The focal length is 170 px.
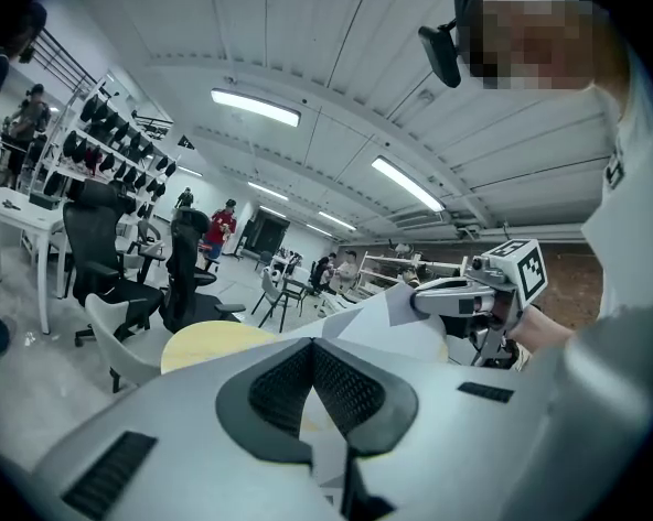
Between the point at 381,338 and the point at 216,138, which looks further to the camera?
the point at 216,138

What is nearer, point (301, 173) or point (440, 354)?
point (440, 354)

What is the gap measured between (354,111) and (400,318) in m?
1.972

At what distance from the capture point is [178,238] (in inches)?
31.13

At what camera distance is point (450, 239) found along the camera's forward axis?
2.871 metres

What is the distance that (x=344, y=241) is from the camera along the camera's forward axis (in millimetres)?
5254

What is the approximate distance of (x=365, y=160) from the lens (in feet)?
7.399

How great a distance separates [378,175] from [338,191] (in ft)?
3.172

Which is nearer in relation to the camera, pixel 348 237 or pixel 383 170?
pixel 383 170

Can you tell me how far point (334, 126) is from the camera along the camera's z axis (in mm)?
1768

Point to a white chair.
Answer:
(118,336)

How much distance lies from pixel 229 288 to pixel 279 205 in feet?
9.920

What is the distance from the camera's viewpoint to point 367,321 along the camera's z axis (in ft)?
0.584

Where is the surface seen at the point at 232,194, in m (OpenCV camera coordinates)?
(-2.969, -2.097, 4.546)

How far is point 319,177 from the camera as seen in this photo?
3.111m

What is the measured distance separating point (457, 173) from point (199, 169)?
6473mm

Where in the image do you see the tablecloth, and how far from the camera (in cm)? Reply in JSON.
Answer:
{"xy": [379, 315], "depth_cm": 18.3}

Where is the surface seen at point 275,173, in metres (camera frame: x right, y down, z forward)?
(-1.261, -2.180, 3.709)

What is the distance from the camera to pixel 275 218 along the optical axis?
5131 mm
